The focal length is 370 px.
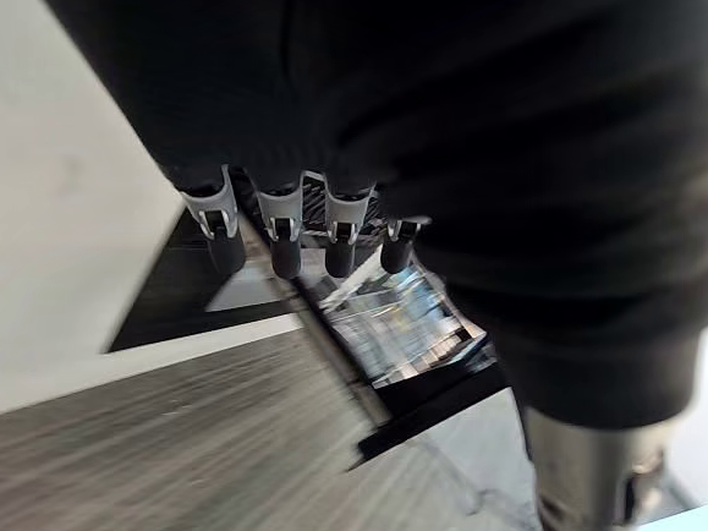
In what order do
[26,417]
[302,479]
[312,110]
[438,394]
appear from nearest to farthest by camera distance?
[312,110] → [438,394] → [26,417] → [302,479]

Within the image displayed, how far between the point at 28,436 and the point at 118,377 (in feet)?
0.491

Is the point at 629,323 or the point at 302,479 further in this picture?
the point at 302,479

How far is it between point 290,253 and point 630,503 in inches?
6.51

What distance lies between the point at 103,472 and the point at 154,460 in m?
0.074

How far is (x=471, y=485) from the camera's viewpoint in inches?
39.26

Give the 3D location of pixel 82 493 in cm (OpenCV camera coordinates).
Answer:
(-39.2, 33.0, 52.3)

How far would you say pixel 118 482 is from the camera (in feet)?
1.833

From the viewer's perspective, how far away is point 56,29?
0.199 m

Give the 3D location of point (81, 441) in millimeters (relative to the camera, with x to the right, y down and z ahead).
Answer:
(-422, 272, 566)

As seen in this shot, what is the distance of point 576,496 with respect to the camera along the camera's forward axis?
3.86 inches

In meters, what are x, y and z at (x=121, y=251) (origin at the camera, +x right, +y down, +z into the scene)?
(-0.238, -0.014, 0.386)

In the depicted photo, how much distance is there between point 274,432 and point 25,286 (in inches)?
22.30

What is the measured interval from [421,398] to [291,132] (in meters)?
0.365

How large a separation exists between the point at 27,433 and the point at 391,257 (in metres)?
0.639

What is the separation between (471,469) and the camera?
104.3 centimetres

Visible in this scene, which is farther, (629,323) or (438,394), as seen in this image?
(438,394)

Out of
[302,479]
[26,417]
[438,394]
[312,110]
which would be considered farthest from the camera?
[302,479]

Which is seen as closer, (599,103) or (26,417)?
(599,103)

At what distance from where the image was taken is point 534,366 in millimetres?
73

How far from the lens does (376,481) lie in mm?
834

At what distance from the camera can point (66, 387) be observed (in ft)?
1.884

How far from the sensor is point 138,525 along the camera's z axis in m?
0.538
